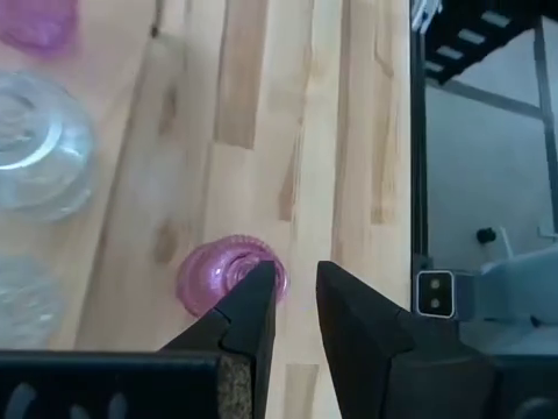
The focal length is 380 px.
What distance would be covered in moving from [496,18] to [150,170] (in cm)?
55.7

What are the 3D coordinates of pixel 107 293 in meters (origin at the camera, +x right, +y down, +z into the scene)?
(-0.135, 0.066, 0.289)

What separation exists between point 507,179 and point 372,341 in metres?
1.96

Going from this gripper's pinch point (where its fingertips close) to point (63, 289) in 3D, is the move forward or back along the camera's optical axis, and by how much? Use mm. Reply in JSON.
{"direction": "forward", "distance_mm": 131}

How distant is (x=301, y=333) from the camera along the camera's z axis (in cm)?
34.1

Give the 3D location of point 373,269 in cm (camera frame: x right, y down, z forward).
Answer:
(9.5, 6.0, 38.2)

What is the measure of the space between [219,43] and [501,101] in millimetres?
1876

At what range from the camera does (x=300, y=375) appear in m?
0.33

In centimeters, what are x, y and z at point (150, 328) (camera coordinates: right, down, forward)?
(-10.3, 9.5, 29.5)

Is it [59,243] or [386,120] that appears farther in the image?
[386,120]

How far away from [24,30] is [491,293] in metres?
1.34

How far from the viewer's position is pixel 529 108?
1.90m

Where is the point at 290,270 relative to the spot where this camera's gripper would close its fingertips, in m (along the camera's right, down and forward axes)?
(0.003, 0.036, 0.239)

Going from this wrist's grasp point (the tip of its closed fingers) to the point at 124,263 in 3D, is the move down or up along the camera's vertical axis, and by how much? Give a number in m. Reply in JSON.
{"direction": "down", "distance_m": 0.024}

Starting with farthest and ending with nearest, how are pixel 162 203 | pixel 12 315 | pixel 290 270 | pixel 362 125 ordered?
pixel 362 125, pixel 290 270, pixel 162 203, pixel 12 315

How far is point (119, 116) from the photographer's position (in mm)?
275

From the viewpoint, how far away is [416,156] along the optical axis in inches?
16.99

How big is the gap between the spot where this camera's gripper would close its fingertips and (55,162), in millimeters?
136

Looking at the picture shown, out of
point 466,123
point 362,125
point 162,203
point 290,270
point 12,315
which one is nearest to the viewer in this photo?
point 12,315

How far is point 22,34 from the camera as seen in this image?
22.9 cm

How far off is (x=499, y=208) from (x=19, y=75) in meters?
1.85

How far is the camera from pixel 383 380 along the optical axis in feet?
0.20

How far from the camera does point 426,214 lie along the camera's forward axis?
42.0cm

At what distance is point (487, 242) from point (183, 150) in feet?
5.25

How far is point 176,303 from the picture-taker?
1.007 ft

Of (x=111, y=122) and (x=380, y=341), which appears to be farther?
(x=111, y=122)

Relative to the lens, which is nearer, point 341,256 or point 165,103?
point 165,103
